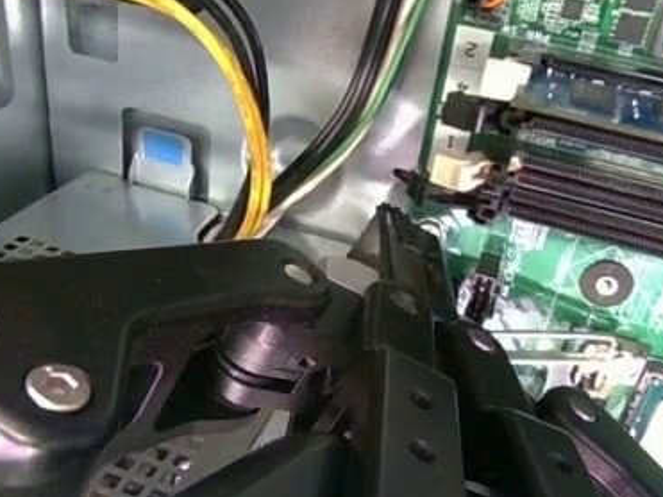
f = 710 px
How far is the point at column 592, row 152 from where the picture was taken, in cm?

15 cm.

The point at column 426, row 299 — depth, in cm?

13 cm.

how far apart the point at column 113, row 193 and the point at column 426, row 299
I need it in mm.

106 mm.

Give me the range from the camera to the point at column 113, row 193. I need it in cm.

20 cm.

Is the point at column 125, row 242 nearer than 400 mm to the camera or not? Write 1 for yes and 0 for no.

1

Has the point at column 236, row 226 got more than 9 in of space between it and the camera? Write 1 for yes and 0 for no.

0

